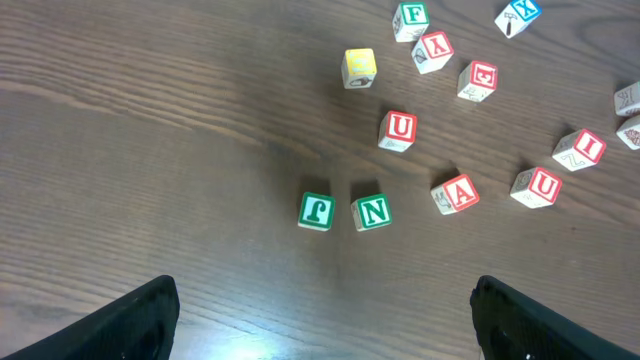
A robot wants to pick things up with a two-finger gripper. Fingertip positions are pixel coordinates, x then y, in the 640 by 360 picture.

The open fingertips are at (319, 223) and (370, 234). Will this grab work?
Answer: No

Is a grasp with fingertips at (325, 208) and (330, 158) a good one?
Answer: No

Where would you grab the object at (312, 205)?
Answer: [[289, 209], [340, 220]]

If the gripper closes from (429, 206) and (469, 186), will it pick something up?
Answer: Yes

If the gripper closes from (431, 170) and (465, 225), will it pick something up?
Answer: Yes

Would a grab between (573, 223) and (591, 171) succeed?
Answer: No

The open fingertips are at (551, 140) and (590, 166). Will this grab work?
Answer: Yes

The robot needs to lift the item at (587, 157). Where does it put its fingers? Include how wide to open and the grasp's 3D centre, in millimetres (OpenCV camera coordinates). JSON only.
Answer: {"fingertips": [[550, 122], [592, 184]], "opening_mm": 82, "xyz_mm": [286, -32, 369]}

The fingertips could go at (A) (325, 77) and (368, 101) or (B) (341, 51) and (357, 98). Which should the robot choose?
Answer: B

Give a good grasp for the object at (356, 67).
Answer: [[334, 76], [378, 71]]

